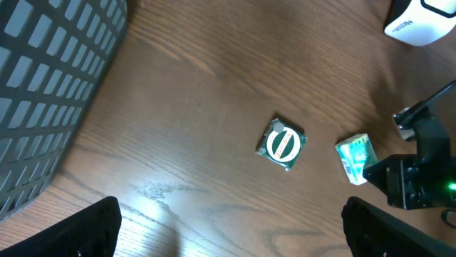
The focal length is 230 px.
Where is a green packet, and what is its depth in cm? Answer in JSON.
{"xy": [282, 142], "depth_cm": 37.7}
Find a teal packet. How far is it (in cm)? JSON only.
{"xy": [355, 149], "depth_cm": 38.6}
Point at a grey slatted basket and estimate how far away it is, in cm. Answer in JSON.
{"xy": [62, 35], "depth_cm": 21.0}
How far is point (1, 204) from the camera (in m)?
0.24
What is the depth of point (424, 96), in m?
0.43
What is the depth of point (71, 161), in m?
0.36
